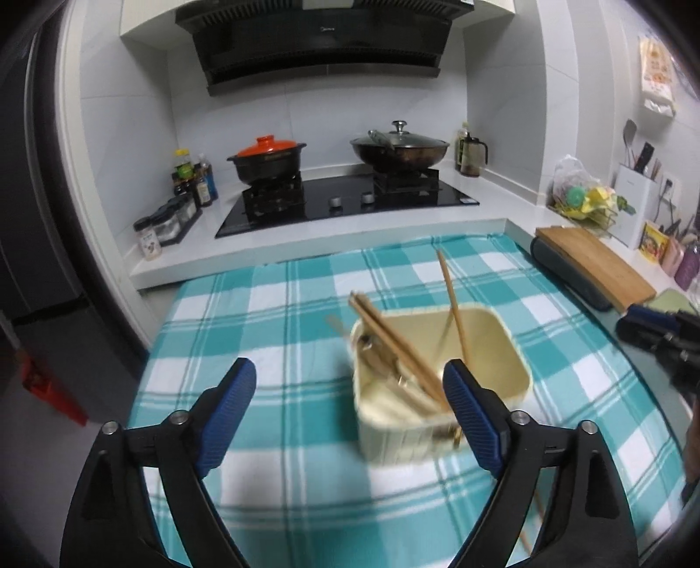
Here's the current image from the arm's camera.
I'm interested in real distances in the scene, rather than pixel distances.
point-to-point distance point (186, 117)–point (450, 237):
107cm
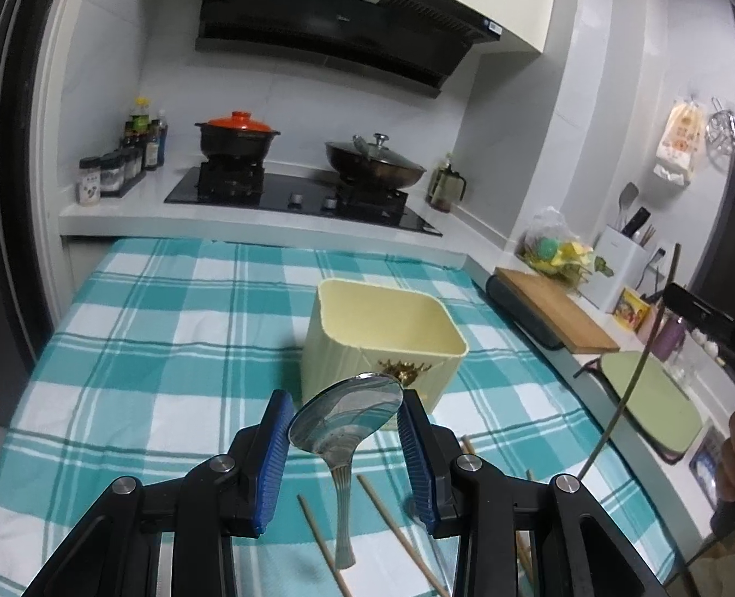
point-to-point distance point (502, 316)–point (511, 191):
51cm
